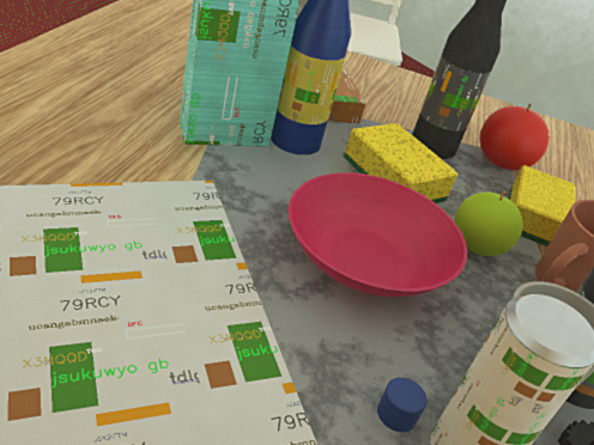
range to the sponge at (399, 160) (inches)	25.3
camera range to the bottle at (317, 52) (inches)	24.0
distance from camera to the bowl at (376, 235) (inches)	23.2
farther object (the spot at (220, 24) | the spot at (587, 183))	spot at (587, 183)
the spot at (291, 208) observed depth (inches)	20.9
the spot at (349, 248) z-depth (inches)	22.2
